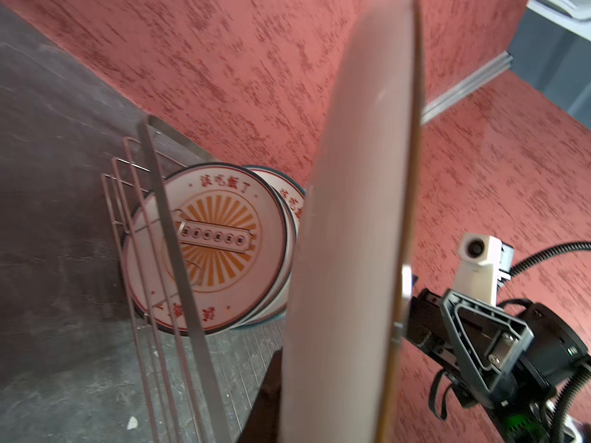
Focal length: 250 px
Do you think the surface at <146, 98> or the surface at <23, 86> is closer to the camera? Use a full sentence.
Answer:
From the camera's viewpoint, the closer of the surface at <146, 98> and the surface at <23, 86> is the surface at <23, 86>.
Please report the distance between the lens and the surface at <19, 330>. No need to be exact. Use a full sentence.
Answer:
The distance between the lens and the surface at <19, 330> is 7 in.
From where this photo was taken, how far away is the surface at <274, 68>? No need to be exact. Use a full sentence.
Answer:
The estimated depth of the surface at <274, 68> from the camera is 21 in.
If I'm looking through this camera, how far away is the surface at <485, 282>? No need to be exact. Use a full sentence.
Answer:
Measured from the camera, the surface at <485, 282> is 10 in away.
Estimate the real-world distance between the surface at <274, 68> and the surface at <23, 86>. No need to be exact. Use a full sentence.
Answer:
distance from the surface at <274, 68> to the surface at <23, 86> is roughly 16 in
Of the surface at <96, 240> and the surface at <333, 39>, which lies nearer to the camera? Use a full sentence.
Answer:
Out of the surface at <96, 240> and the surface at <333, 39>, closest to the camera is the surface at <96, 240>.
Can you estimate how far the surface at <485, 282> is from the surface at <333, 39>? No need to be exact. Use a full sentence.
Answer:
Between the surface at <333, 39> and the surface at <485, 282>, the distance is 21 in.
